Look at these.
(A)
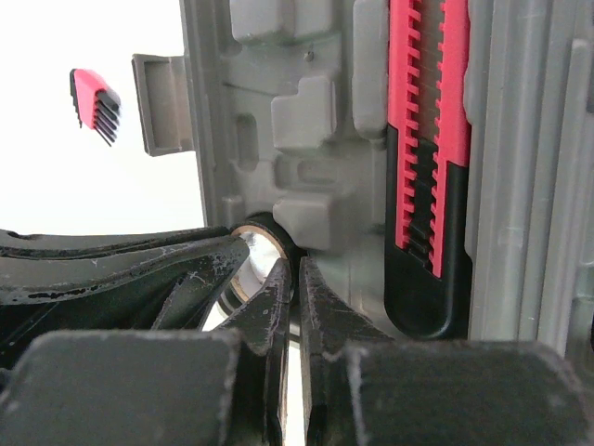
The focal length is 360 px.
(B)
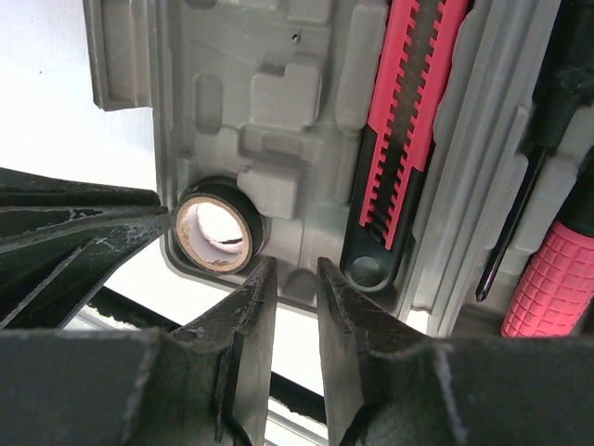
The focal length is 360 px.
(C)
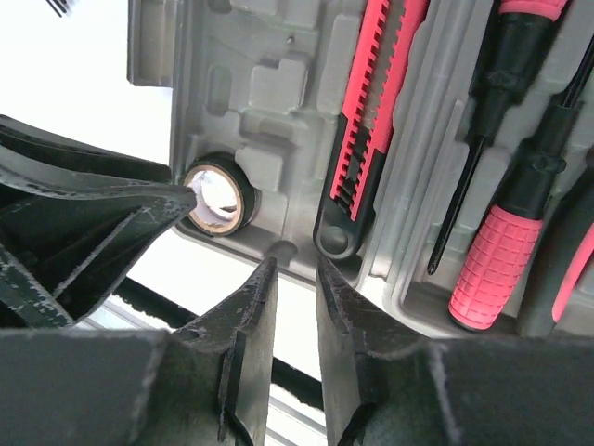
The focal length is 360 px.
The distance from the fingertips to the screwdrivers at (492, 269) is 3 inches.
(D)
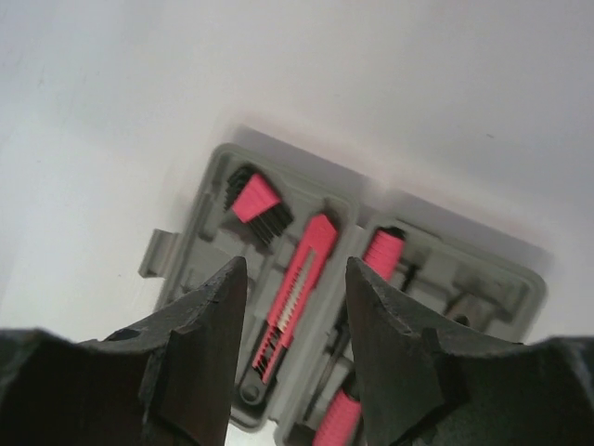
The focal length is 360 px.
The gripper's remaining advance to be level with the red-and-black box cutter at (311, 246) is 3 inches.
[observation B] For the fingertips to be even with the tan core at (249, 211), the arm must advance 1 inch.
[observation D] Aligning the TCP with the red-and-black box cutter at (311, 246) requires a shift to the right.
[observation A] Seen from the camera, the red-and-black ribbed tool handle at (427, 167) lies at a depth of 4 inches.
